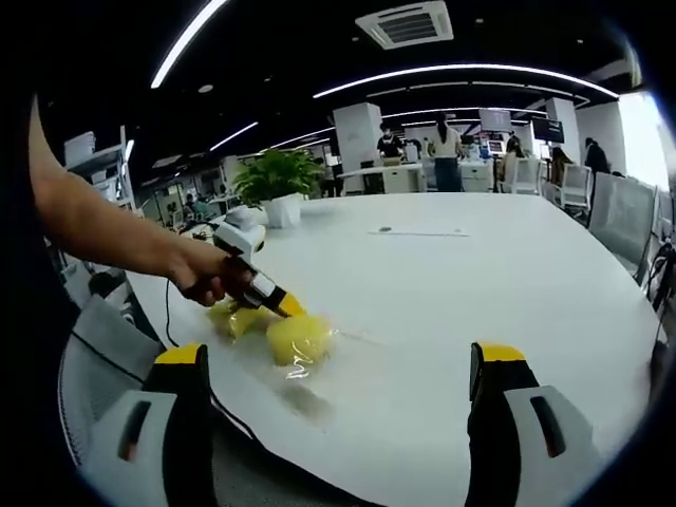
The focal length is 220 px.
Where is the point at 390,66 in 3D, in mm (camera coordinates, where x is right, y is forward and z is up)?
(889, 2845, 3224)

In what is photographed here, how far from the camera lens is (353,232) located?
2.221ft

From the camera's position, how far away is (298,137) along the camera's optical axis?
5.618 meters

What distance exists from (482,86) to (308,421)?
6.138 m

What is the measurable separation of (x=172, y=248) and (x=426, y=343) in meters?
0.344

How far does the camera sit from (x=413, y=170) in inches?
121.75

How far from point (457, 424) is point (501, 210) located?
745 mm

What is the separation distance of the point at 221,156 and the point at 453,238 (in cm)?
695.7

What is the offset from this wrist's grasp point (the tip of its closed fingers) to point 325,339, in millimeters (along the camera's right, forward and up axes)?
(-27, 118, -50)

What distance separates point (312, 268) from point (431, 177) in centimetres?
290.7

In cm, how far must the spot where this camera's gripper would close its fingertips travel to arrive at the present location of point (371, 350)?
14.9

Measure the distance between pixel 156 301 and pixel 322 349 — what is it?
0.558m

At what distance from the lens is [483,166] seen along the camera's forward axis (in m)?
2.430

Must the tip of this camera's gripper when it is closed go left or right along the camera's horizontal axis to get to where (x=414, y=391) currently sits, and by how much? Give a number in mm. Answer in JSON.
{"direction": "right", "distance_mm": 66}

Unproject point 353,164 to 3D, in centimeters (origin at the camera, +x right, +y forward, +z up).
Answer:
(36.3, 561.1, 226.7)

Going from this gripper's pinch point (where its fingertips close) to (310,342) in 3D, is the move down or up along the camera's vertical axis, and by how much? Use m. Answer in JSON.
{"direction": "down", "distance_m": 0.051}

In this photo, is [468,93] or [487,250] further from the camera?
[468,93]

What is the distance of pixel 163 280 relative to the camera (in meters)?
0.619

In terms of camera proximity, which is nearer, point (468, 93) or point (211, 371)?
point (211, 371)

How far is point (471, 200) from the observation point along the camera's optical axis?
806mm

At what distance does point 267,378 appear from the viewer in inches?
9.24

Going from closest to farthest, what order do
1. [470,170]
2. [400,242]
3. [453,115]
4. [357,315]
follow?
[357,315] < [400,242] < [470,170] < [453,115]

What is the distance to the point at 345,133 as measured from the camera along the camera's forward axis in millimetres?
5369

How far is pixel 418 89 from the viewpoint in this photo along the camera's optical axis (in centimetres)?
419.0

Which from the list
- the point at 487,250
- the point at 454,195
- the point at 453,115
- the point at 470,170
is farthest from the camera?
the point at 453,115

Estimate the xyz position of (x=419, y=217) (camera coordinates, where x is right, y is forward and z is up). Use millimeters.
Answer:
(270, 711, 110)

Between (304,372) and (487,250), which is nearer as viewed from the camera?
(304,372)
